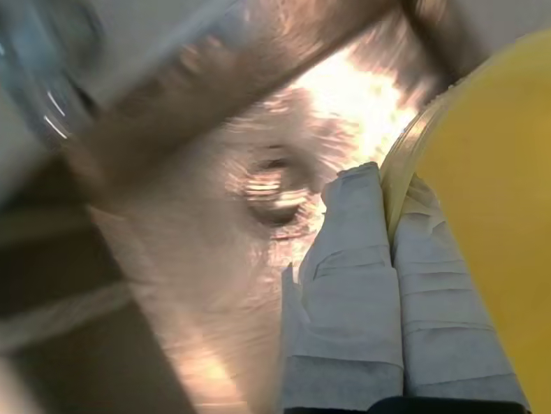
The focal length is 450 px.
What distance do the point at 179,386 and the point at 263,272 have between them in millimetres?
192

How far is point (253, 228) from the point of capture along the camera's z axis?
1.958 feet

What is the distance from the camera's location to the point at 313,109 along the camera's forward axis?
0.550m

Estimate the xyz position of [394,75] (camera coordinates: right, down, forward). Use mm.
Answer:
(138, -152, 505)

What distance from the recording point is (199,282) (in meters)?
0.632

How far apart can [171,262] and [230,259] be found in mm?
89

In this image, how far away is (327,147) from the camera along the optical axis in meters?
0.549

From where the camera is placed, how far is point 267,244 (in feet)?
1.945

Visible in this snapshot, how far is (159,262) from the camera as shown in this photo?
25.53 inches

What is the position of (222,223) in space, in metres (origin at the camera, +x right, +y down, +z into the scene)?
(-0.068, 0.022, 0.610)

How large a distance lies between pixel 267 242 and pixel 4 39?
14.03 inches

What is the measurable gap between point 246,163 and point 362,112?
0.164m

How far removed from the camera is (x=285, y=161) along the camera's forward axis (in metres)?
0.571

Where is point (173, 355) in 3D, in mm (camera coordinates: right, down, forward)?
(-135, 202, 632)

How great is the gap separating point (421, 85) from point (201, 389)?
49.0 cm

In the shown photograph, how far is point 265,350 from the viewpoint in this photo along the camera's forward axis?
609mm

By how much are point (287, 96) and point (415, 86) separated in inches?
6.19

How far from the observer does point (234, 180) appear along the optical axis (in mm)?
597
